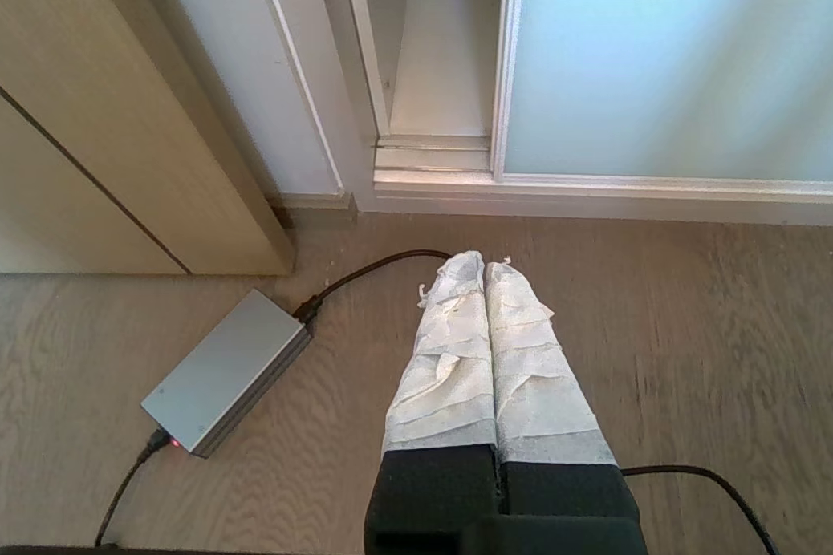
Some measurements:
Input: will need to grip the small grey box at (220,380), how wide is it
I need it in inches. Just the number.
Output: 4.3
